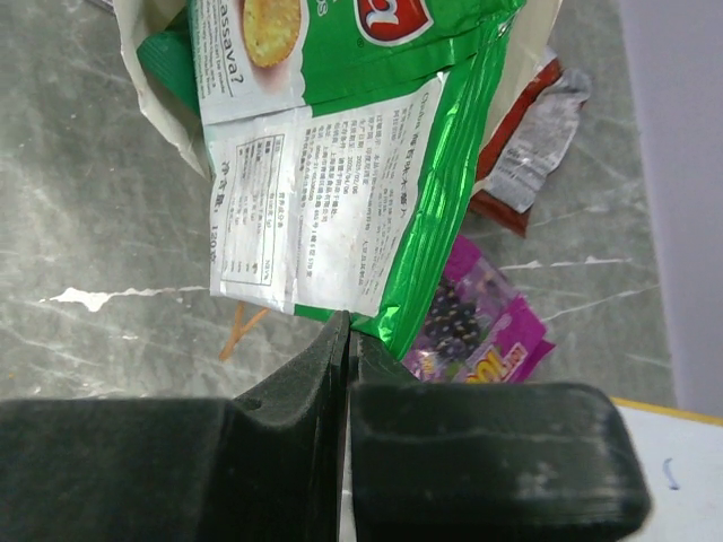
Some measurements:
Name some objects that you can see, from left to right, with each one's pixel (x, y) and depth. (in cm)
- purple snack bag: [475, 313], 38.1 cm
- brown snack wrapper: [482, 203], 41.2 cm
- white paper sheet: [681, 460], 36.0 cm

